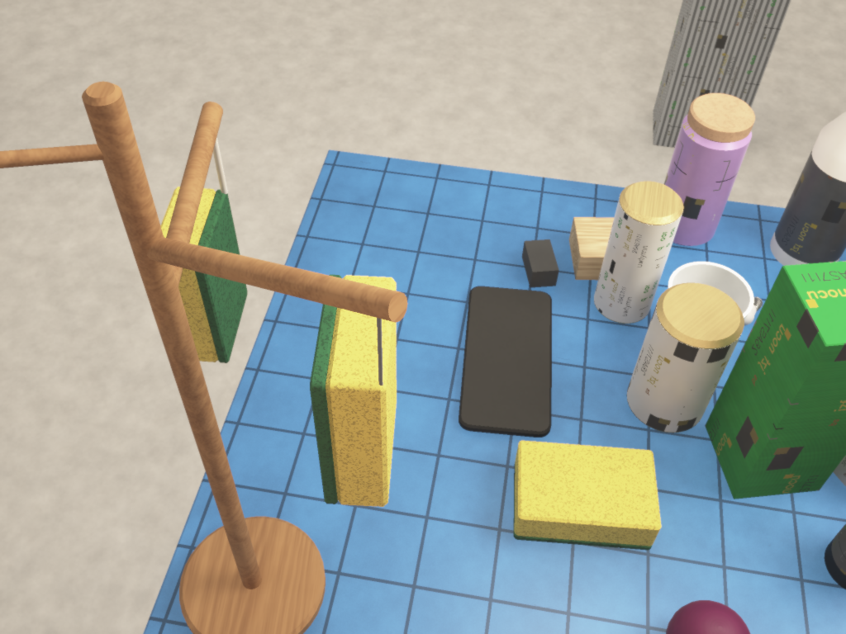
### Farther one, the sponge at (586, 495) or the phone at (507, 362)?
The phone

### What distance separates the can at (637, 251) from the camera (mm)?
735 millimeters

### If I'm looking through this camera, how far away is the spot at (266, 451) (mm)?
714 millimeters

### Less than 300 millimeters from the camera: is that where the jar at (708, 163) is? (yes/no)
No

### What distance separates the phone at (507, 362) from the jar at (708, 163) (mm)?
260 millimeters

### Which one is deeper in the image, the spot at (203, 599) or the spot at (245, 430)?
The spot at (245, 430)

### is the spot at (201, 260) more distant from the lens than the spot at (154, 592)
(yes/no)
No

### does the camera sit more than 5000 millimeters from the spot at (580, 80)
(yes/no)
No

